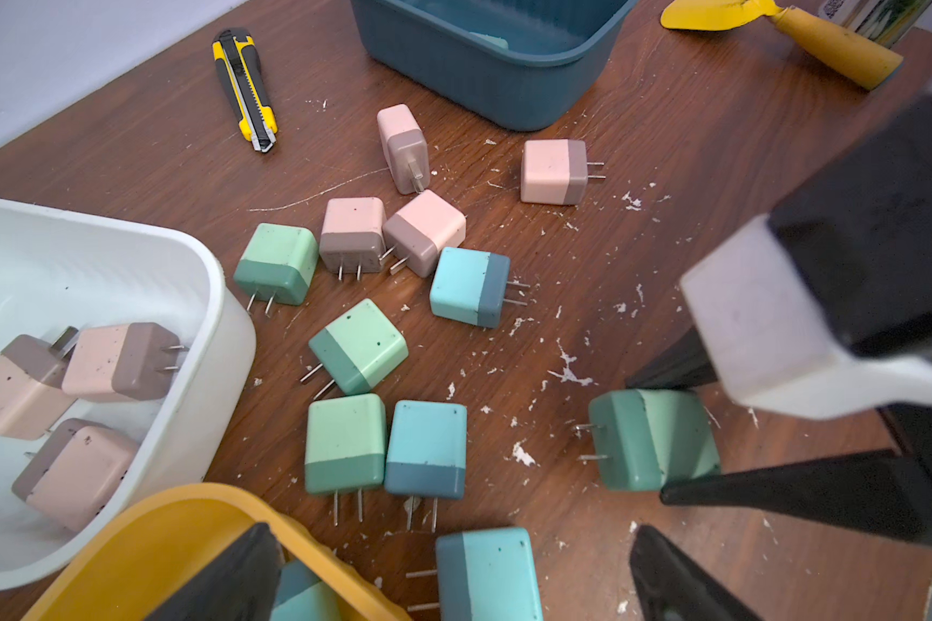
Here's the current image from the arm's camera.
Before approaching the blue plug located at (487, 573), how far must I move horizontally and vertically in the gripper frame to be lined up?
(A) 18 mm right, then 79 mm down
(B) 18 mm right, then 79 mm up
(A) 18 mm right, then 79 mm down
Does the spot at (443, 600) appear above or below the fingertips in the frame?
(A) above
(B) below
(B) below
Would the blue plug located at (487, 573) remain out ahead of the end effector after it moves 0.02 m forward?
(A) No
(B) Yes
(B) Yes
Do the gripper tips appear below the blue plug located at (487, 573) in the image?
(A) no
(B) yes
(A) no
